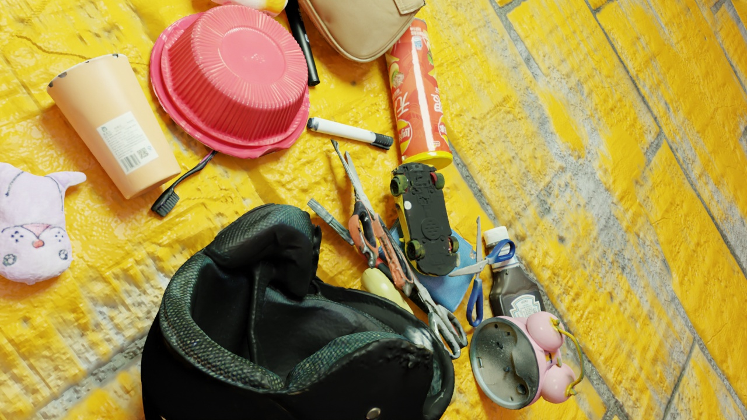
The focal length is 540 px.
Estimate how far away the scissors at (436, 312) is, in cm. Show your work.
Edge pixels: (386, 234), (466, 342)
Actual size across the view ≈ 16.4 cm
Size in the image = √((466 - 386)² + (342 - 234)²) = 134 px
Depth = focal length × actual size / size in the image = 540 × 16.4 / 134 = 66.1 cm
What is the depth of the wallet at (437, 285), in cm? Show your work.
Edge pixels: (396, 220), (458, 306)
Actual size across the view ≈ 14.3 cm
Size in the image = √((458 - 396)² + (306 - 220)²) = 106 px
Depth = focal length × actual size / size in the image = 540 × 14.3 / 106 = 72.8 cm
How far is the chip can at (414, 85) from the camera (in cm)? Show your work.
Edge pixels: (411, 22), (440, 169)
Actual size across the view ≈ 21.5 cm
Size in the image = √((440 - 411)² + (169 - 22)²) = 150 px
Depth = focal length × actual size / size in the image = 540 × 21.5 / 150 = 77.4 cm
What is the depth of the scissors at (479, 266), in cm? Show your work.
Edge pixels: (507, 236), (467, 319)
Actual size across the view ≈ 12.4 cm
Size in the image = √((507 - 467)² + (319 - 236)²) = 92 px
Depth = focal length × actual size / size in the image = 540 × 12.4 / 92 = 72.8 cm
